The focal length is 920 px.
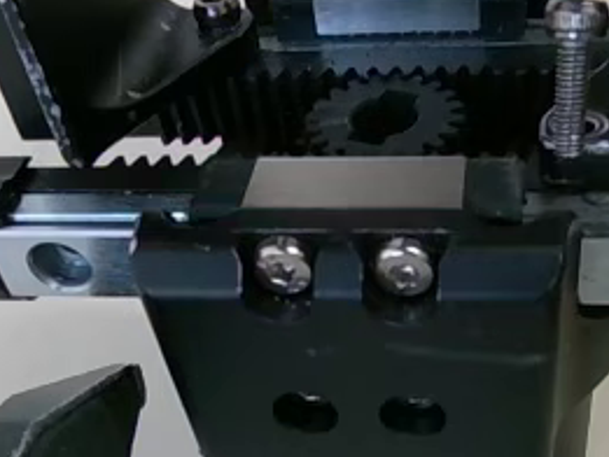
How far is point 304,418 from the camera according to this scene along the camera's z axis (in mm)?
87

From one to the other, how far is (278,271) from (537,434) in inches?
1.10

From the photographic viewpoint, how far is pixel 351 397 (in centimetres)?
8.2

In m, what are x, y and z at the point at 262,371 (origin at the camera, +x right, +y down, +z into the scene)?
(-0.004, 0.013, 0.082)

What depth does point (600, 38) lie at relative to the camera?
0.097m

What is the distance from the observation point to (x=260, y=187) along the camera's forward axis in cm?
8.1

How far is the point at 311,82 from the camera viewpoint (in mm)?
107

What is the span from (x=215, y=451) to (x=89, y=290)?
20 mm

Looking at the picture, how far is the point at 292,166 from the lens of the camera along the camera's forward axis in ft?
0.270

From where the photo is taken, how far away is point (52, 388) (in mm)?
93

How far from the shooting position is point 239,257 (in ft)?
0.252

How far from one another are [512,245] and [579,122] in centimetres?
1.6

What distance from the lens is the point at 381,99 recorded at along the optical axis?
10.2 centimetres

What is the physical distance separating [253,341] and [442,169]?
0.87 inches

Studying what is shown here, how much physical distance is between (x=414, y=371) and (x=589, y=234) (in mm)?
19

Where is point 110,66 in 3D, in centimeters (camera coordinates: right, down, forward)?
(-2.0, -1.6, 9.8)

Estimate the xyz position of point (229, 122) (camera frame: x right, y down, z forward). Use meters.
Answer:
(-0.009, -0.012, 0.111)

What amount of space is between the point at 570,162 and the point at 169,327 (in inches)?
1.49
